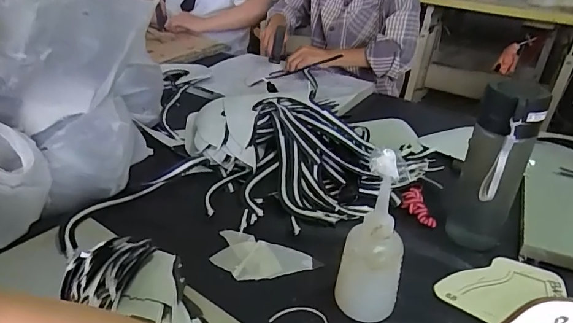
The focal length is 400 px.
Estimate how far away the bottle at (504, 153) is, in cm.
49.7
